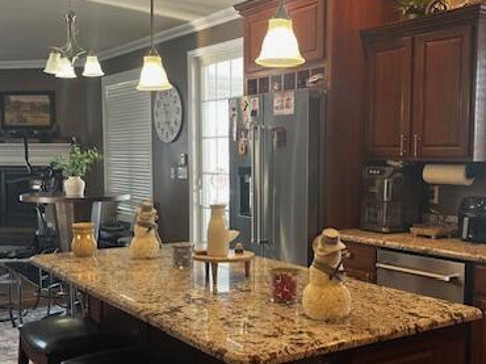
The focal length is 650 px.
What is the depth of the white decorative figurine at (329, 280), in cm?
185.6
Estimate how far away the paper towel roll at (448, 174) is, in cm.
373.0
